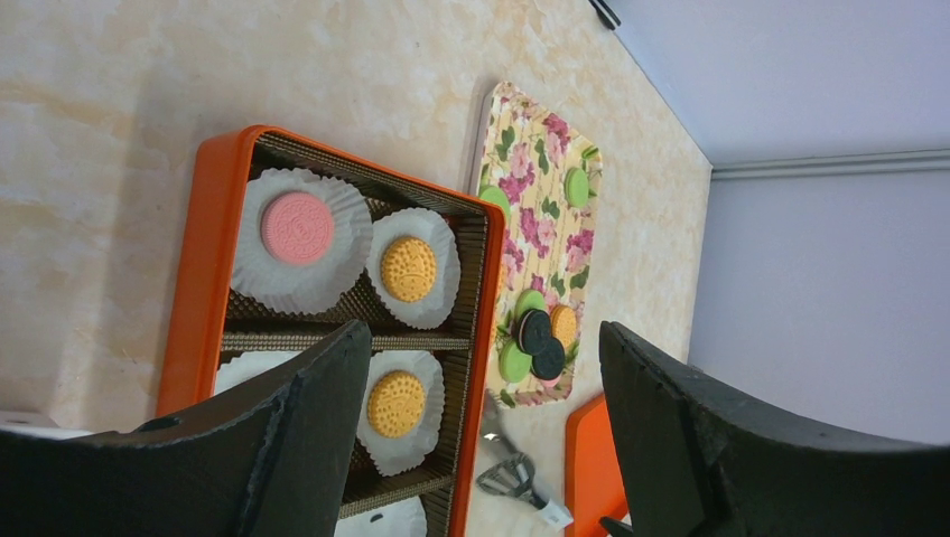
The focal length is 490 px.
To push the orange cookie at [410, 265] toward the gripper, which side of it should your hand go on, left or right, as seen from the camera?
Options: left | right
left
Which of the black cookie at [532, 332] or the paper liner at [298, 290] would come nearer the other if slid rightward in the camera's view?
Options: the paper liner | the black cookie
the paper liner
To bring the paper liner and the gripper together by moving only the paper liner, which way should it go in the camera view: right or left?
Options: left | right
right
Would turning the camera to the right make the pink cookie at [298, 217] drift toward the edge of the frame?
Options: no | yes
yes
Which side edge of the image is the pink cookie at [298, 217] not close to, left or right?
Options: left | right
right
